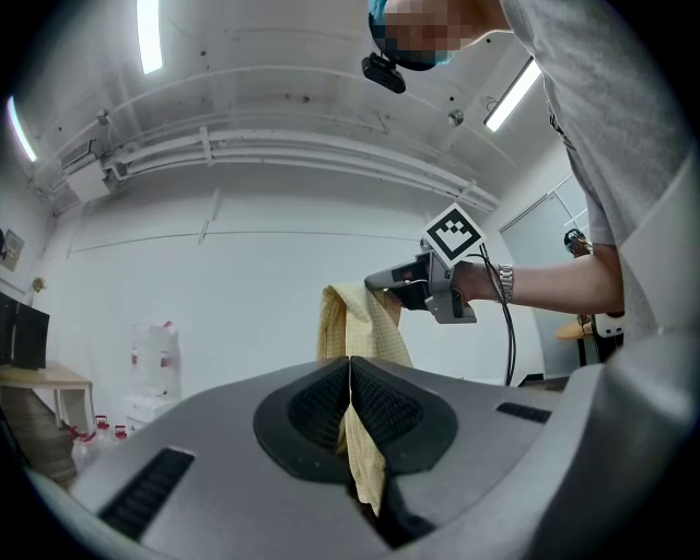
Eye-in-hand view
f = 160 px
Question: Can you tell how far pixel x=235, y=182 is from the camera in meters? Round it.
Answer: 1.5 m

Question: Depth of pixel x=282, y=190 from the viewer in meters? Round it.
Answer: 1.6 m

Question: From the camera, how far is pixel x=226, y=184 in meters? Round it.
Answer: 1.5 m

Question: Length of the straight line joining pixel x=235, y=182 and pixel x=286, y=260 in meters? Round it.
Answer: 1.2 m

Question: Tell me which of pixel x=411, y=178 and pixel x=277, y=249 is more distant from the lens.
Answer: Pixel x=411, y=178

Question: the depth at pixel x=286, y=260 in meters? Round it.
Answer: 1.3 m

